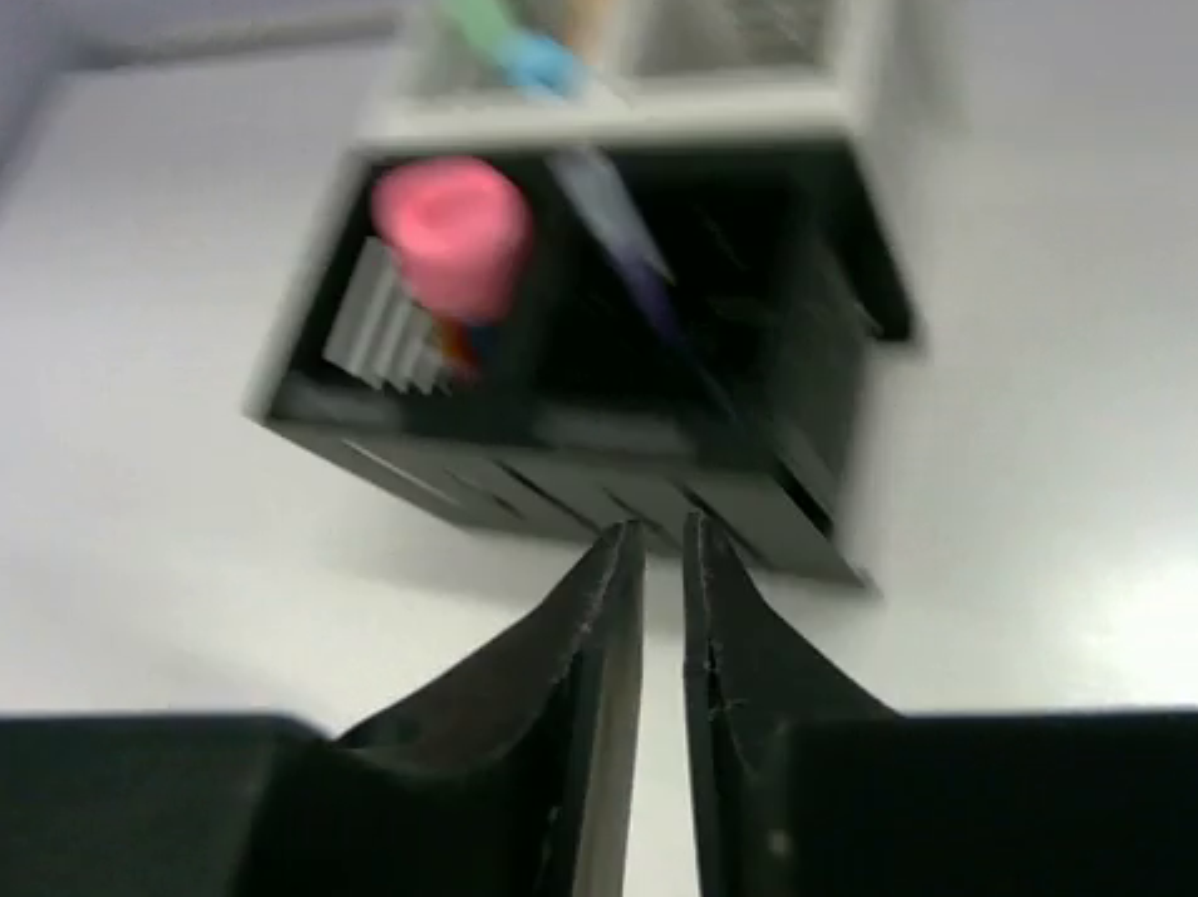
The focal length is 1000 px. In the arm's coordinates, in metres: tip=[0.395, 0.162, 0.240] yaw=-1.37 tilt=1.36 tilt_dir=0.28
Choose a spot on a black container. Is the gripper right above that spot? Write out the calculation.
Black container: at (588, 425)
Spot straight below the gripper: (918, 745)
Error right in the picture ≈ -0.058 m
Error up in the picture ≈ 0.068 m
Picture right, in the arm's axes = (cos(yaw), sin(yaw)) = (cos(-1.37), sin(-1.37)) = (0.199, -0.980)
Picture up, in the arm's axes = (-sin(yaw), cos(yaw)) = (0.980, 0.199)
Move = error right · picture right + error up · picture up = -0.058 · (0.199, -0.980) + 0.068 · (0.980, 0.199) = (0.055, 0.070) m
Goal = tip + move = (0.395, 0.162) + (0.055, 0.070) = (0.450, 0.232) m
Length of the move = √(0.055² + 0.070²) = 0.089 m
Lined up (within 0.02 m)? 0.089 ≥ 0.02, so no
